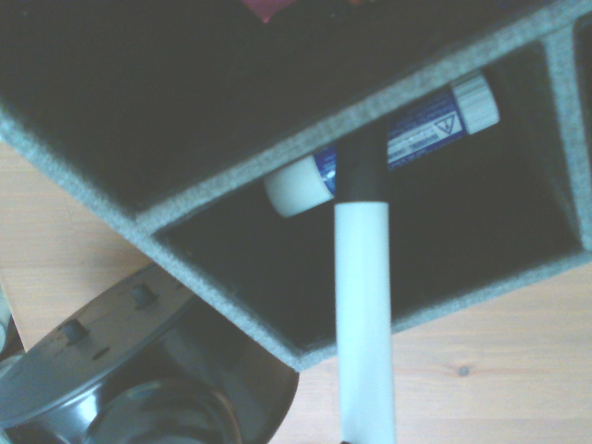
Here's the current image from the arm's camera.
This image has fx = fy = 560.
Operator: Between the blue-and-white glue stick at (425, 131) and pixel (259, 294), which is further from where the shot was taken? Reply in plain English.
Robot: The blue-and-white glue stick at (425, 131) is farther.
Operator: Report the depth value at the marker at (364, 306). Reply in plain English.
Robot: Roughly 12.9 cm from the viewpoint.
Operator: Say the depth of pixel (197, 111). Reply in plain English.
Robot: 16.9 cm.
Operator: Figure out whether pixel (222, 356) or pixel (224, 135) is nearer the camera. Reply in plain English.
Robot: That would be pixel (224, 135).
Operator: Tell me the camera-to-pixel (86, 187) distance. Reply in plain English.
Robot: Approximately 10.6 cm.
